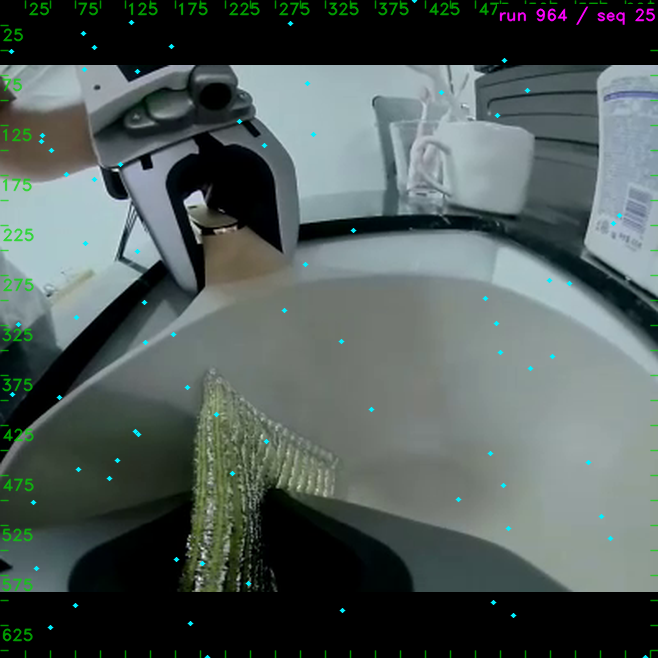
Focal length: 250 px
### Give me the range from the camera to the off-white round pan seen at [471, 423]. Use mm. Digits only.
144

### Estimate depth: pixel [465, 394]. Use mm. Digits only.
148

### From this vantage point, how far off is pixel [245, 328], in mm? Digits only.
107

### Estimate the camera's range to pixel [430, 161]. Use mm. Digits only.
279

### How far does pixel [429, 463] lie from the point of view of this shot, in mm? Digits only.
135

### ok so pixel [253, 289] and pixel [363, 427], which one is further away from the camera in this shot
pixel [363, 427]

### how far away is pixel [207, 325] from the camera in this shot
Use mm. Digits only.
94

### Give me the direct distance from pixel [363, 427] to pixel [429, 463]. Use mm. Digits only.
45

